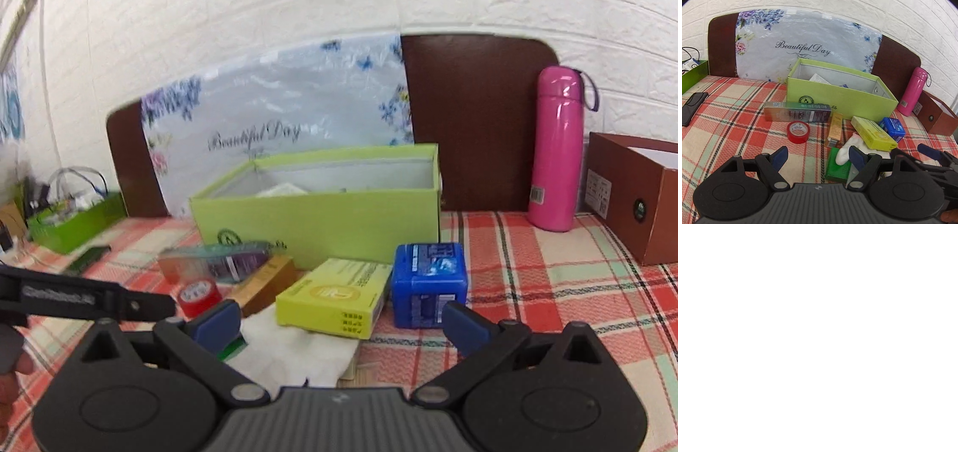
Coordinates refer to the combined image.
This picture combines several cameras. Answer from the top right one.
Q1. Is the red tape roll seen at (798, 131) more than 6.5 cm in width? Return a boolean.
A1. false

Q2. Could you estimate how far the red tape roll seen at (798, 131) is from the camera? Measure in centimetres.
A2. Estimated at 24.7 cm.

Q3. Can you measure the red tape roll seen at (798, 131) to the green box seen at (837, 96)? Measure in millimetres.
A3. Around 115 mm.

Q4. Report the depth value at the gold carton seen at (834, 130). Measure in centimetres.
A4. Around 24.9 cm.

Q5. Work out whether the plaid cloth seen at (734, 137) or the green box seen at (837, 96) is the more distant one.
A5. the green box

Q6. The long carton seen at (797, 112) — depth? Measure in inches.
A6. About 10.7 in.

